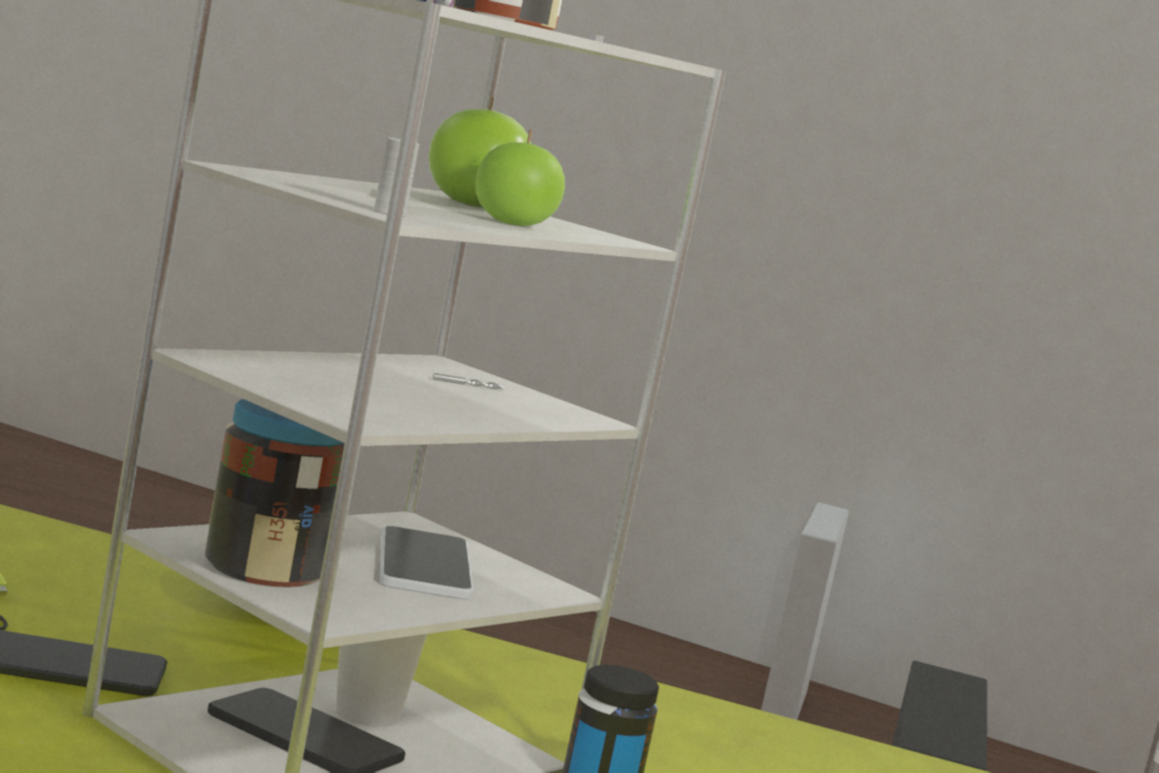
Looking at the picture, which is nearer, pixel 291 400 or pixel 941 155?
pixel 291 400

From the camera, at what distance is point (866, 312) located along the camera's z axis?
4373 millimetres

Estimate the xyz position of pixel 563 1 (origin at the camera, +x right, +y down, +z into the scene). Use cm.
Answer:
(-4.1, -99.7, 460.3)

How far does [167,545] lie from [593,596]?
32.8cm

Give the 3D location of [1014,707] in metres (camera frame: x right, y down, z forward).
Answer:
(1.056, 0.779, 4.316)

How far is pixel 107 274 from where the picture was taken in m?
5.209

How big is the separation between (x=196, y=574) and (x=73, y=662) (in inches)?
8.78

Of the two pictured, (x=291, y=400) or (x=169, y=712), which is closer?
(x=291, y=400)

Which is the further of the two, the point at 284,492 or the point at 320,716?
the point at 320,716

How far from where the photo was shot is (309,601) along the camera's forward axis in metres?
1.236

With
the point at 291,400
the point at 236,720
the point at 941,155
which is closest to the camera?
the point at 291,400

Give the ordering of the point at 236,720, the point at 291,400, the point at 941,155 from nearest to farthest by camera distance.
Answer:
the point at 291,400
the point at 236,720
the point at 941,155

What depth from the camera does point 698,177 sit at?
132.2cm

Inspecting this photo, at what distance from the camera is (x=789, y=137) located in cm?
440.9

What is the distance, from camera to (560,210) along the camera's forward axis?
465.5 cm

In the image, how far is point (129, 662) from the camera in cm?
143.0

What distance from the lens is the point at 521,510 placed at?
4.769 meters

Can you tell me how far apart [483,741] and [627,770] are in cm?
14.0

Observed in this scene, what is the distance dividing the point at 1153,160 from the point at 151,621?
3.135m

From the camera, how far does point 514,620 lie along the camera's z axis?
1307 millimetres

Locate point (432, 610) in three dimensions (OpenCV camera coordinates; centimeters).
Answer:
(-10.5, 16.0, 127.2)

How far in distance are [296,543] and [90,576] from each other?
476 millimetres

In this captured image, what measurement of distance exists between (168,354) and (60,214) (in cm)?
419.3
